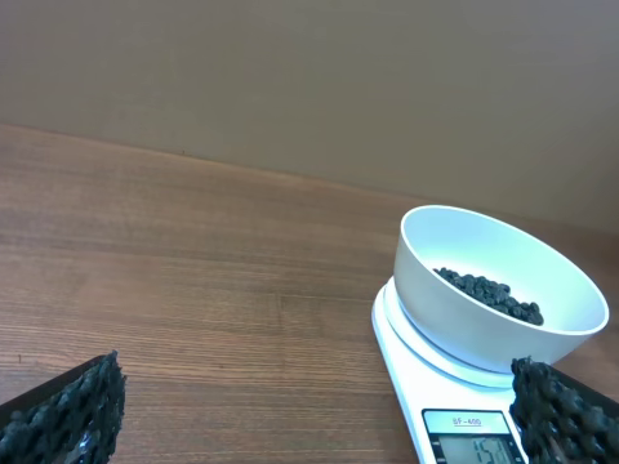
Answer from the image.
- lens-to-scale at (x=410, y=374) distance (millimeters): 308
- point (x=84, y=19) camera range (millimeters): 498
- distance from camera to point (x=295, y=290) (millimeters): 398
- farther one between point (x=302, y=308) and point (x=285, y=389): point (x=302, y=308)
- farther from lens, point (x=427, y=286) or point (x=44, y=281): point (x=44, y=281)
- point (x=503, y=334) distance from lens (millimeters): 266
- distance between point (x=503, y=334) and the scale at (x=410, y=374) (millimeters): 77
